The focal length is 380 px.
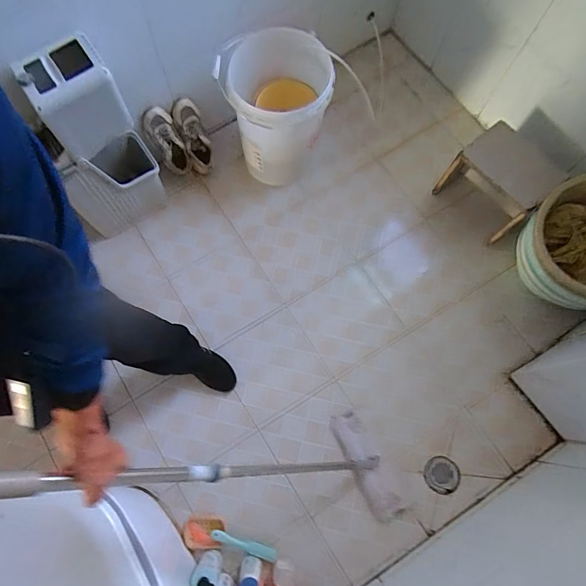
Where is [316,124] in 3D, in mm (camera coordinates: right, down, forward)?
(64, -507, 1215)

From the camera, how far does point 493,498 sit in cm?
115.2

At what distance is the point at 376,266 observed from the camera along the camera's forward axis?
4.647 feet

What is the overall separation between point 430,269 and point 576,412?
61.2cm

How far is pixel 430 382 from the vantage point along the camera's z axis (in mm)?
1277

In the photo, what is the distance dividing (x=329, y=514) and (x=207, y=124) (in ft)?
4.660

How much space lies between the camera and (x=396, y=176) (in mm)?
1526

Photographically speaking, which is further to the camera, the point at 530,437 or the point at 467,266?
the point at 467,266

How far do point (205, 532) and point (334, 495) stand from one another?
41.0 cm

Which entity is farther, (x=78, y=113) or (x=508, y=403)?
(x=508, y=403)

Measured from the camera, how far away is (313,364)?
50.06 inches

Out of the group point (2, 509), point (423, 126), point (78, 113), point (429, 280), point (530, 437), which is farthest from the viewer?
point (423, 126)

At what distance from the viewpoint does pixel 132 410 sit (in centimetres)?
117.2

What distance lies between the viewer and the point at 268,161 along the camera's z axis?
134.5 centimetres

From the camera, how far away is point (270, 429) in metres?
1.190

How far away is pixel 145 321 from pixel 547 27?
143.9 cm

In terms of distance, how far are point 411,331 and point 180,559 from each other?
1008mm

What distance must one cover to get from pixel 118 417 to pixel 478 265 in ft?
4.388

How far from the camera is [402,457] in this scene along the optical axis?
1187 millimetres

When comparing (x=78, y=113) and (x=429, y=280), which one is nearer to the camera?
(x=78, y=113)

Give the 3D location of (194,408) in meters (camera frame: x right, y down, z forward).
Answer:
(-0.328, 0.384, 1.205)

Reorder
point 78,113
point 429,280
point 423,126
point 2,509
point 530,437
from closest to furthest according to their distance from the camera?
point 2,509
point 78,113
point 530,437
point 429,280
point 423,126

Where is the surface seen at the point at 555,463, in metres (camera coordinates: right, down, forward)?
(0.759, 0.501, 1.131)
